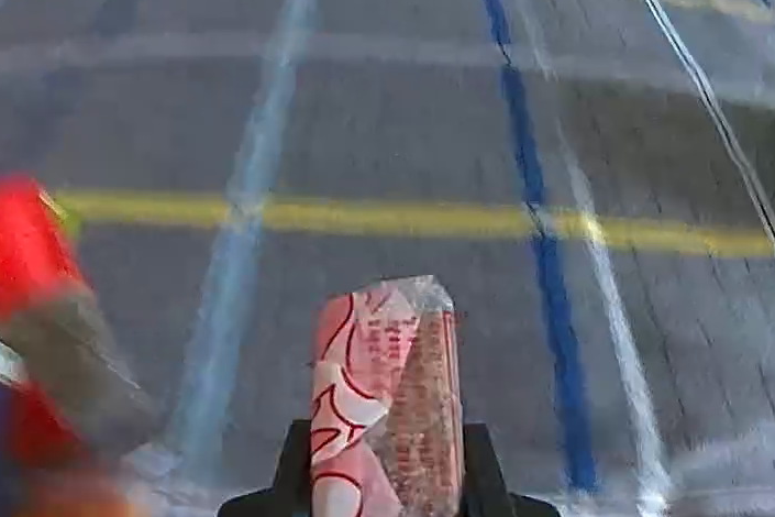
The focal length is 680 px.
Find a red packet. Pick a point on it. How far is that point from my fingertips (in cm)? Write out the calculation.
Where the fingertips would meet: pixel (390, 447), depth ≈ 12.9 cm
Red packet: pixel (388, 451), depth ≈ 9.9 cm
Forward = object depth − fingertip depth = 9.9 − 12.9 = -3.0 cm
Right of the fingertips ≈ -0.1 cm
Down from the fingertips ≈ -0.8 cm
Straight-line distance = √(forward² + right² + down²) = √((-3.0)² + (-0.1)² + (-0.8)²) = 3.1 cm
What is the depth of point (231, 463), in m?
0.175
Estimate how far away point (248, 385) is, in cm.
19.1
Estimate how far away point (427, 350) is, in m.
0.108
